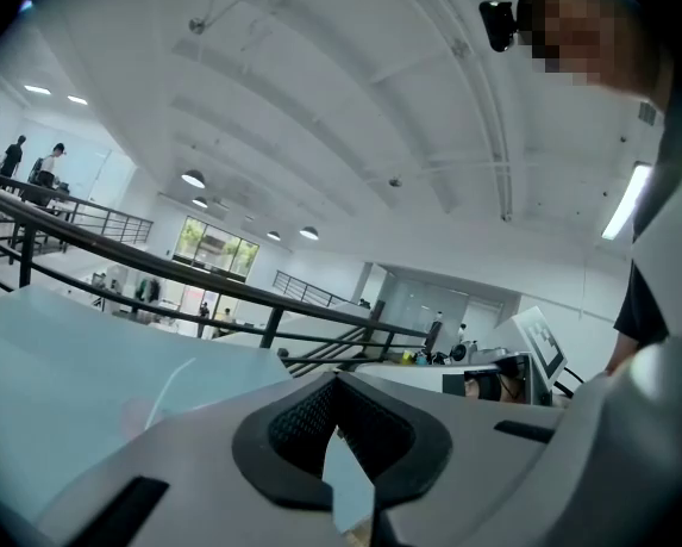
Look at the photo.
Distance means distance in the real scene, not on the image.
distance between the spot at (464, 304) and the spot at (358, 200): 13.5 feet
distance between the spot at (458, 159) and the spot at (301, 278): 18.6 feet
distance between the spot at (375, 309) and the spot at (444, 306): 6.9 feet
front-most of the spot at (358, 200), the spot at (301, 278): the spot at (358, 200)
